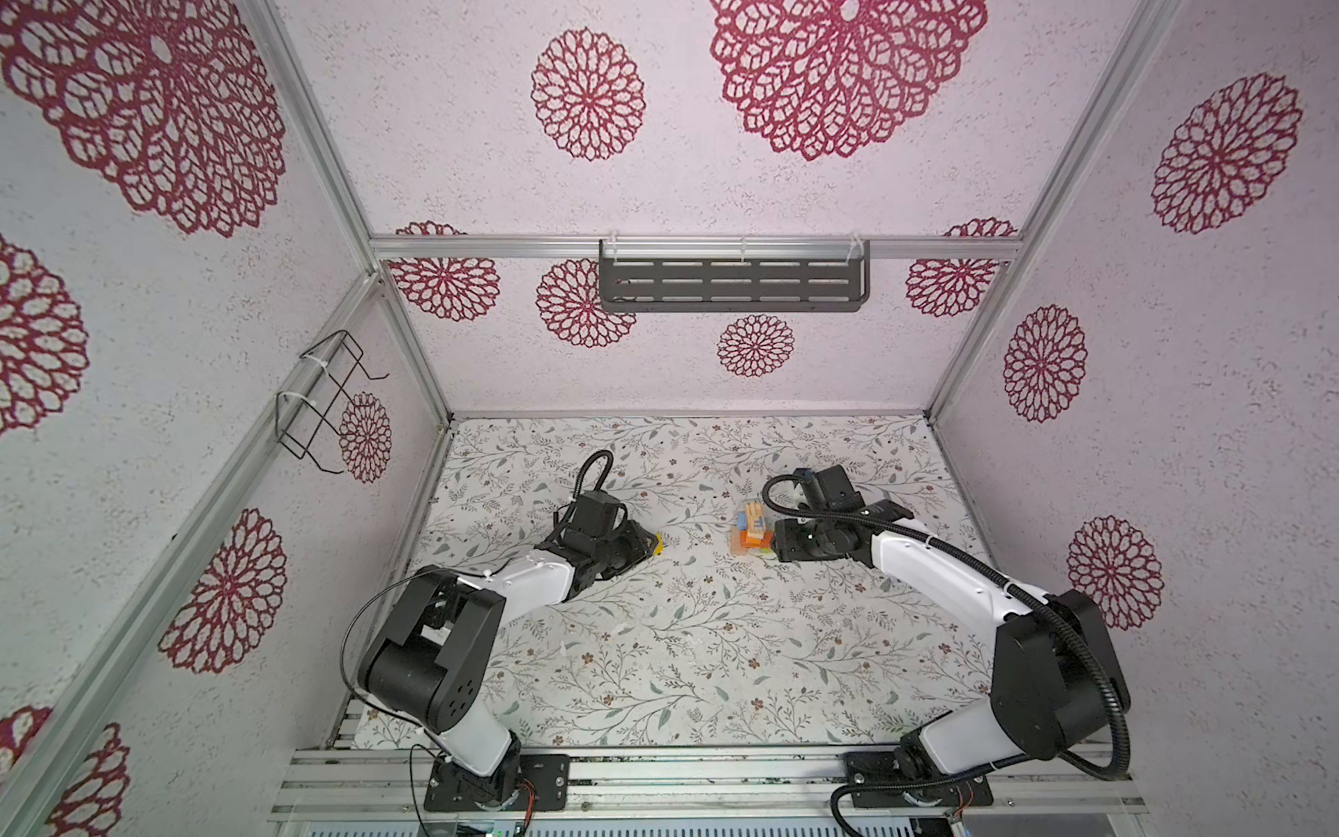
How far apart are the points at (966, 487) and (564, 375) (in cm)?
94.5
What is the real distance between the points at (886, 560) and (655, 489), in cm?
57.6
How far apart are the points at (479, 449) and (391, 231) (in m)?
0.46
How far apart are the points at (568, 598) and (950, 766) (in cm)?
50.9
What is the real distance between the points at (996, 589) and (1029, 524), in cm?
60.3
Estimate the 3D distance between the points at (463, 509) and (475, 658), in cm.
64.8
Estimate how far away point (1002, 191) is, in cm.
89.5
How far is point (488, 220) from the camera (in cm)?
92.4
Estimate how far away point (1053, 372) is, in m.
0.92
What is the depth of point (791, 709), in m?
0.82
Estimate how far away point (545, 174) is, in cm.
86.9
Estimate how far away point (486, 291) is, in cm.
103.3
